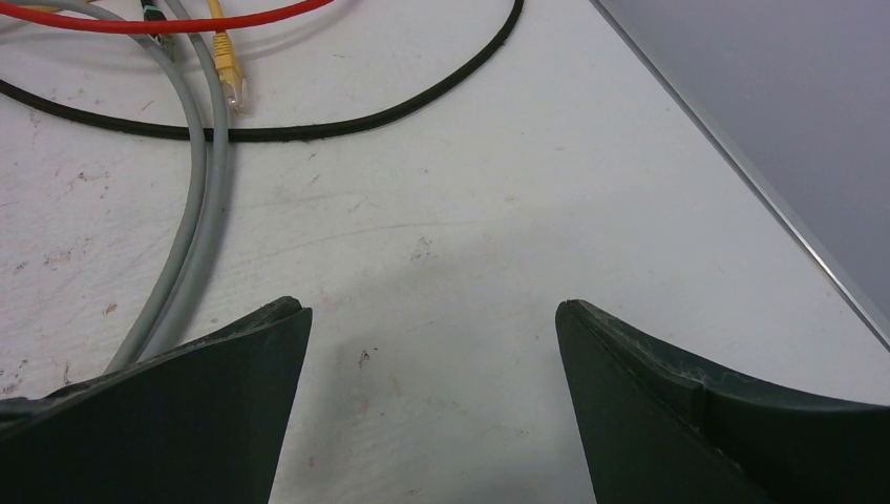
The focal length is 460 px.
For the fingertips to be even with the yellow plug at x=226, y=63, the arm must advance six inches.
The yellow plug at x=226, y=63 is positioned to the gripper's left.
